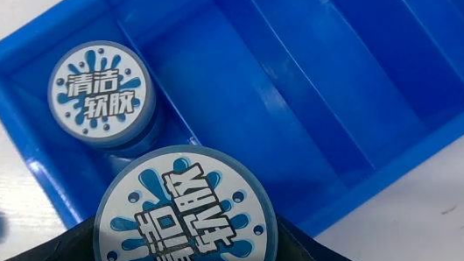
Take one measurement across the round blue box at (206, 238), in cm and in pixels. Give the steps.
Physical size ≈ 6.1 cm
Opposite edges: (94, 238), (277, 238)
Size in the image = 277 - 94 = 183 px
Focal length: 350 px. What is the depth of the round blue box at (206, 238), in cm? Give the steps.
Distance from the camera = focal length · physical size / size in the image = 350 · 6.1 / 183 = 11.7 cm
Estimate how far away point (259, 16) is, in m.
0.230
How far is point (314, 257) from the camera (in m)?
0.094
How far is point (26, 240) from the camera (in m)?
0.276
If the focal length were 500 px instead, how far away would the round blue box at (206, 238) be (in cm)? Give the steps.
Distance from the camera = focal length · physical size / size in the image = 500 · 6.1 / 183 = 16.7 cm
